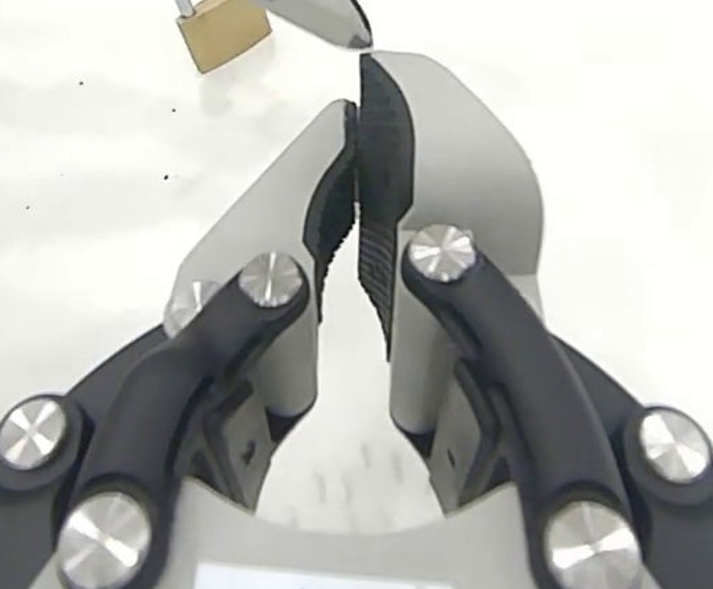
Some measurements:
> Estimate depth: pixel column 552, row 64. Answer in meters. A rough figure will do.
0.27
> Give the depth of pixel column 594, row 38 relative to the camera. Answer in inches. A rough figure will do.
11
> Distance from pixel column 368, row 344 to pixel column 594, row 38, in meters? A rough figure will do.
0.17
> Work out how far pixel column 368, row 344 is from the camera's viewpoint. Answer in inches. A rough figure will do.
8
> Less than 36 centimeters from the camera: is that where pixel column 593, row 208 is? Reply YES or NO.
YES
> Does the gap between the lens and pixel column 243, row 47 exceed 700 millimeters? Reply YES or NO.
NO
